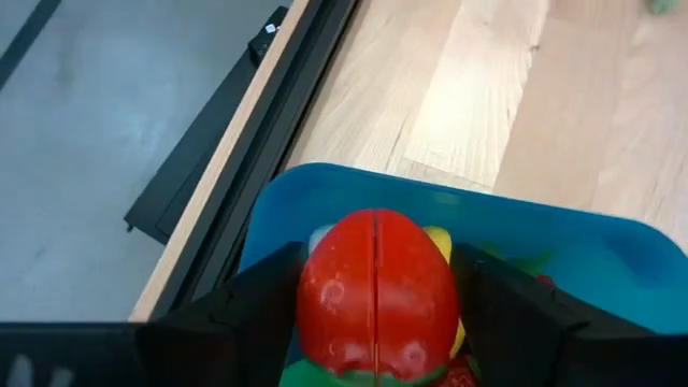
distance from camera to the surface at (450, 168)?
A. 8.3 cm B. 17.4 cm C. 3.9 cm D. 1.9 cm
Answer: B
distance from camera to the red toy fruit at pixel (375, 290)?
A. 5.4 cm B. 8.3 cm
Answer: B
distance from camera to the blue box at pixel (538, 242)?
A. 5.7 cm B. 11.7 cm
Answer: B
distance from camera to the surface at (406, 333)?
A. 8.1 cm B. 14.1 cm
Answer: A
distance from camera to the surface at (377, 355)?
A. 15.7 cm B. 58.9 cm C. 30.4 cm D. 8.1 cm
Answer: D
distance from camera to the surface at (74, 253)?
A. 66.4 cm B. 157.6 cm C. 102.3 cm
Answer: C
